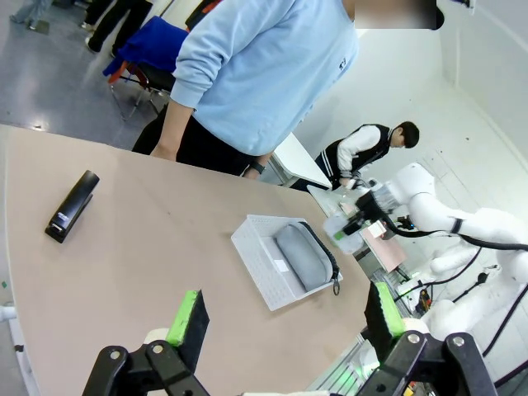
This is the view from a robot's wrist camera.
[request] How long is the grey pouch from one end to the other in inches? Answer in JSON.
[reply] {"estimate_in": 7}
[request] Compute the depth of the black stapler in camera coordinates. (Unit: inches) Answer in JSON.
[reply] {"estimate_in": 14}
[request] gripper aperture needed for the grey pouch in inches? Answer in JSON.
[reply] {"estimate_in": 4}
